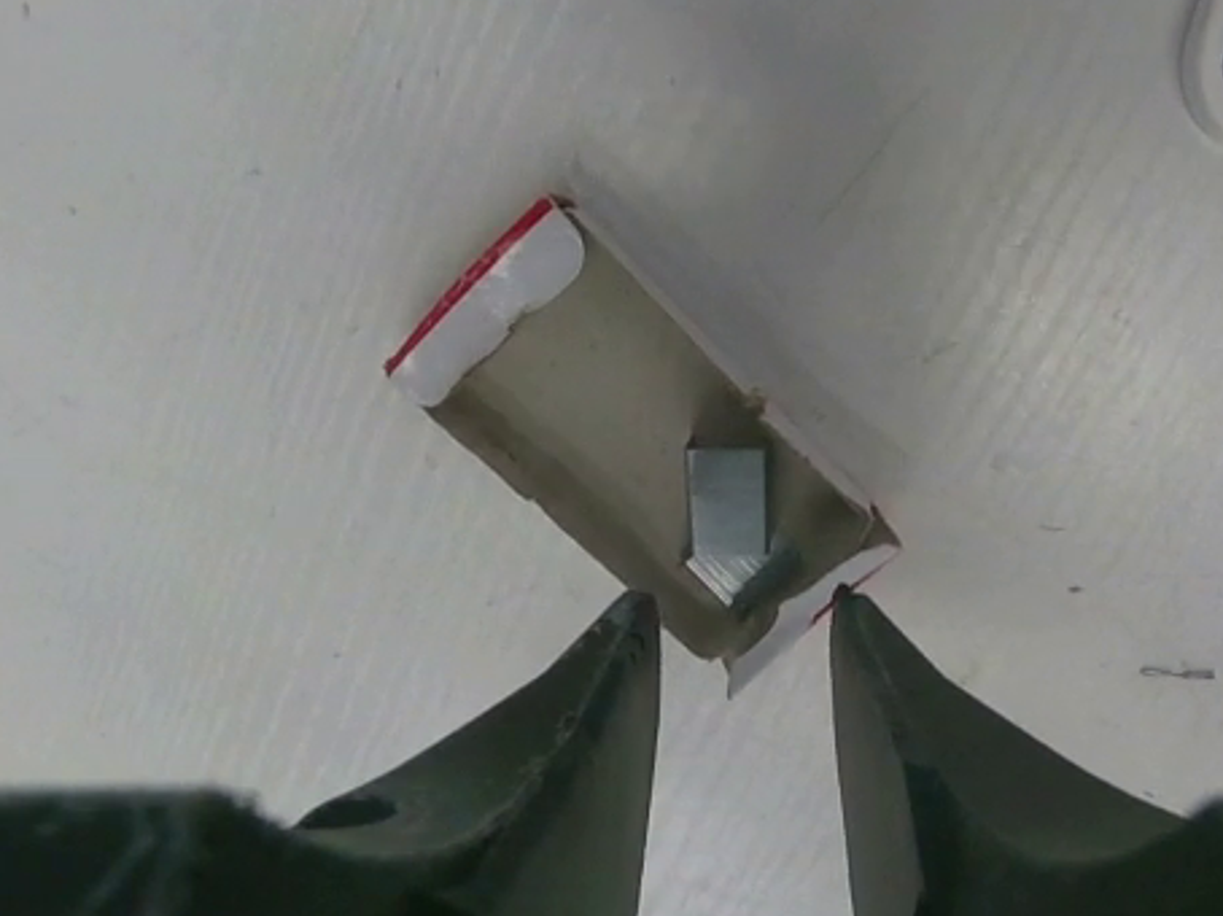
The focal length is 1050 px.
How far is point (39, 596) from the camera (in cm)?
18.8
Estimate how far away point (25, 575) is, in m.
0.19
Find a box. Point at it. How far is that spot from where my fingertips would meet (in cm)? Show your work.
Where the fingertips would meet: pixel (745, 617), depth ≈ 14.9 cm
Box: pixel (550, 362), depth ≈ 16.7 cm
Forward = object depth − fingertip depth = 16.7 − 14.9 = 1.8 cm
Right of the fingertips ≈ -3.1 cm
Down from the fingertips ≈ -3.8 cm
Distance = √(forward² + right² + down²) = √(1.8² + (-3.1)² + (-3.8)²) = 5.2 cm
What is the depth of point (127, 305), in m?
0.17
